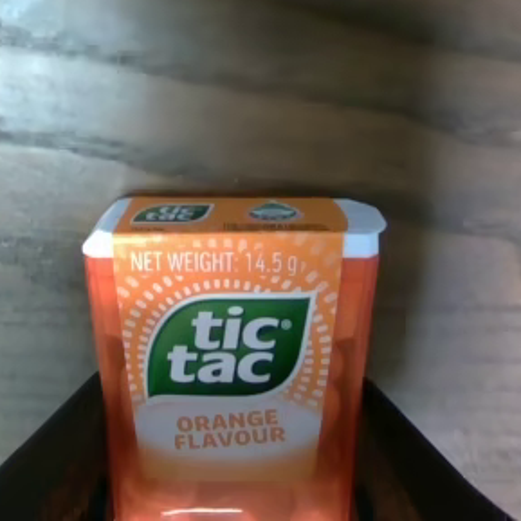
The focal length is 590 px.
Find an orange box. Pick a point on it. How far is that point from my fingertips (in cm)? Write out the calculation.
Where the fingertips would meet: pixel (221, 414), depth ≈ 9.6 cm
Orange box: pixel (235, 278), depth ≈ 7.4 cm
Ahead = object depth - fingertip depth = 7.4 - 9.6 = -2.2 cm
Right of the fingertips ≈ 0.2 cm
Down from the fingertips ≈ -2.6 cm
Total distance = √(ahead² + right² + down²) = √((-2.2)² + 0.2² + (-2.6)²) = 3.4 cm
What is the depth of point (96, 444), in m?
0.080
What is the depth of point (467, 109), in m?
0.089
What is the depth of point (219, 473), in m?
0.080
